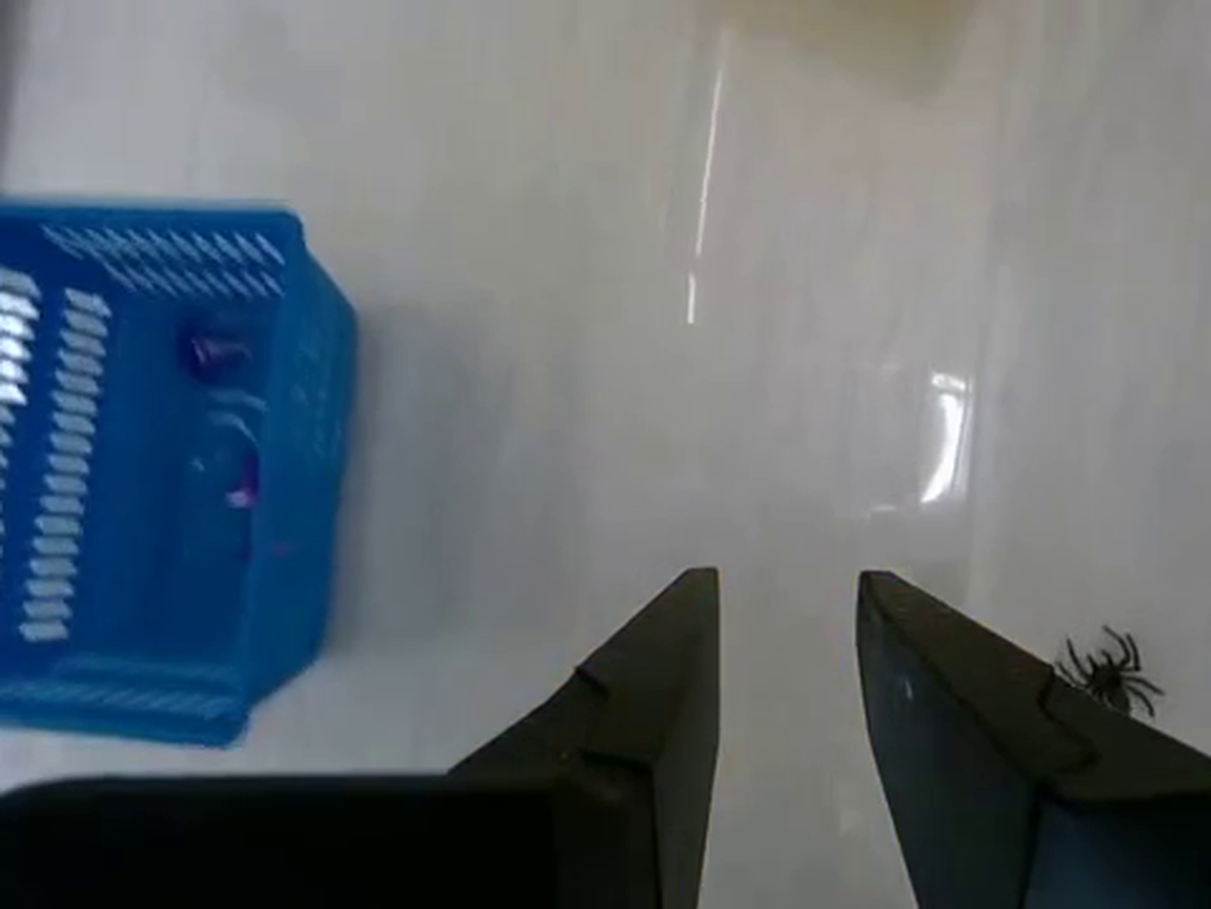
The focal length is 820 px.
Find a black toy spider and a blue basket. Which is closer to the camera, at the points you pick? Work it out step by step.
Black toy spider: pixel (1116, 683), depth ≈ 25.4 cm
Blue basket: pixel (134, 362), depth ≈ 28.8 cm
Compare the depths: 25.4 < 28.8
Answer: black toy spider
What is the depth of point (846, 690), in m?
0.262
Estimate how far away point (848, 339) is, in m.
0.272
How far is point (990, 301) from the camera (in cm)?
26.9
